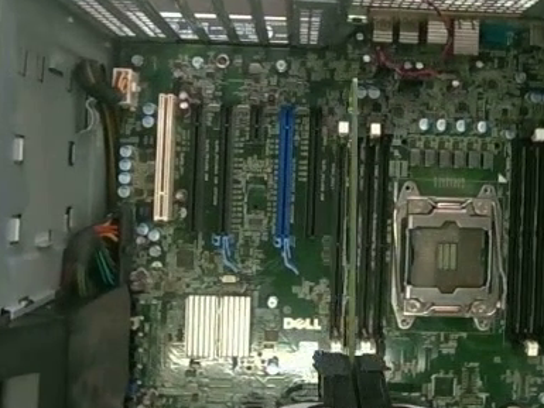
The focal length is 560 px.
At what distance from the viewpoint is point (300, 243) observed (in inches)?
15.39

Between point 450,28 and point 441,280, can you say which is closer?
point 450,28

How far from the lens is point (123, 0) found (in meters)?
0.298

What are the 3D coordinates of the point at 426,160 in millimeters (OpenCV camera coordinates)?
(107, -31, 379)

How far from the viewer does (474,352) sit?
1.275 feet

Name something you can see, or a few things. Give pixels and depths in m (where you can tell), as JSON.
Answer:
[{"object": "ram", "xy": [352, 215]}, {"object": "empty processor socket", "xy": [450, 259], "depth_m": 0.383}]

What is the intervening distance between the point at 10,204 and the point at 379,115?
23.4cm

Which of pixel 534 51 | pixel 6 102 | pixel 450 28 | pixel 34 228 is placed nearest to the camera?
pixel 6 102

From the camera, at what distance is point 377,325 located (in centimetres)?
38.7

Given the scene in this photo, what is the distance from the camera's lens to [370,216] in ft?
1.264

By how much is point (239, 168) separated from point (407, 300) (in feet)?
0.487

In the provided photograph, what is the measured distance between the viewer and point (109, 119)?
381mm

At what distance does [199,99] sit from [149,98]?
1.38 inches

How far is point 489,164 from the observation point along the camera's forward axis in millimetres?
377

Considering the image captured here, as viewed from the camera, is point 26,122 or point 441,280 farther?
point 441,280

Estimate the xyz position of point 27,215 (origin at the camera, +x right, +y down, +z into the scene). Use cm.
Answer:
(-12.2, 0.5, 29.0)

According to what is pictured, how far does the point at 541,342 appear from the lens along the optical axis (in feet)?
1.227

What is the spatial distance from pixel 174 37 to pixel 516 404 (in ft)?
1.152
